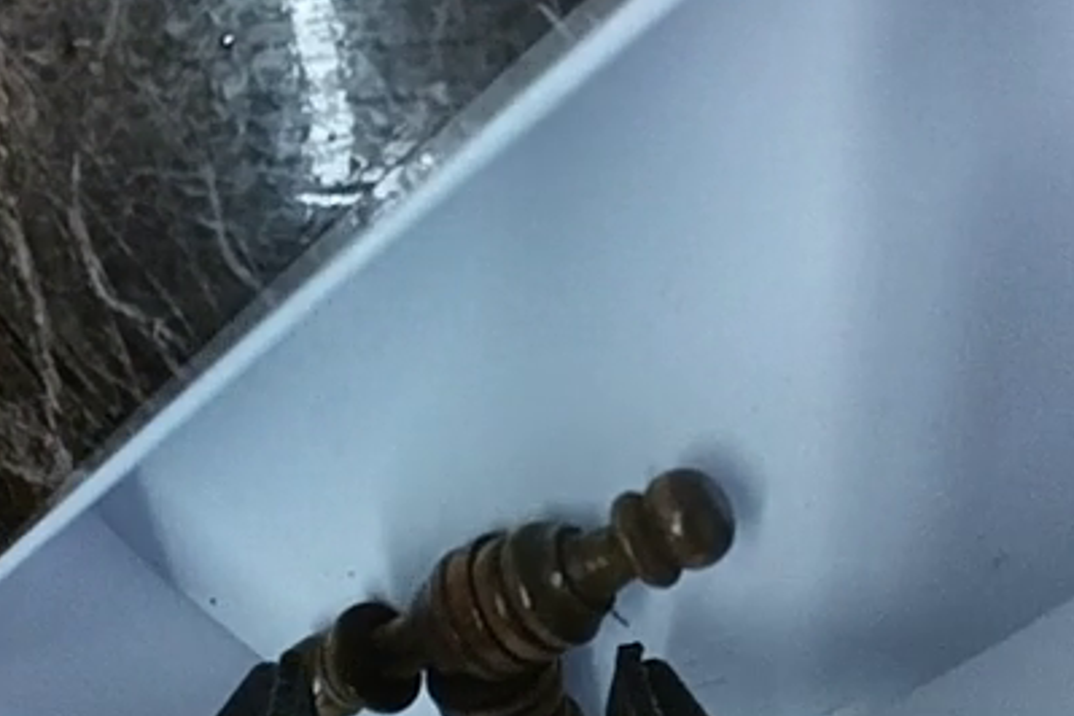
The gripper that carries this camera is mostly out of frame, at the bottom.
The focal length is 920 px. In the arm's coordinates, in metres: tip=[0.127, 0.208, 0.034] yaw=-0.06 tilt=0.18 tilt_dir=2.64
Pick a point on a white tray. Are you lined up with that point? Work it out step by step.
White tray: pixel (921, 219)
Where the gripper would land: (469, 666)
Offset right in the image ≈ 0.044 m
Offset up in the image ≈ 0.053 m
Image right, in the arm's axes = (cos(yaw), sin(yaw)) = (cos(-0.06), sin(-0.06)) = (0.998, -0.060)
Image up, in the arm's axes = (-sin(yaw), cos(yaw)) = (0.060, 0.998)
Move = offset right × image right + offset up × image up = 0.044 × (0.998, -0.060) + 0.053 × (0.060, 0.998) = (0.047, 0.050) m
New position = tip + move = (0.127, 0.208) + (0.047, 0.050) = (0.174, 0.258) m
Length of the move = √(0.047² + 0.050²) = 0.069 m
Lined up (within 0.02 m)? 0.069 ≥ 0.02, so no
